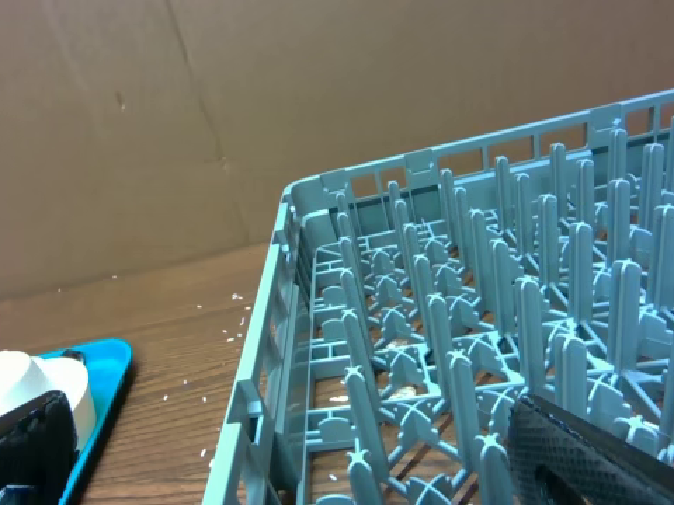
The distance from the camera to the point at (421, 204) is 52.2 cm.
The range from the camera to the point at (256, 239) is 64.0 cm.
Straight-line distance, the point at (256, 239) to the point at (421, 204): 24.2 cm.
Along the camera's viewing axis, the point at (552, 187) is 46.1 cm out.
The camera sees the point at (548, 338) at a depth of 32.8 cm.
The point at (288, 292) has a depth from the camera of 35.7 cm.
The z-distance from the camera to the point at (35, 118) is 54.8 cm.
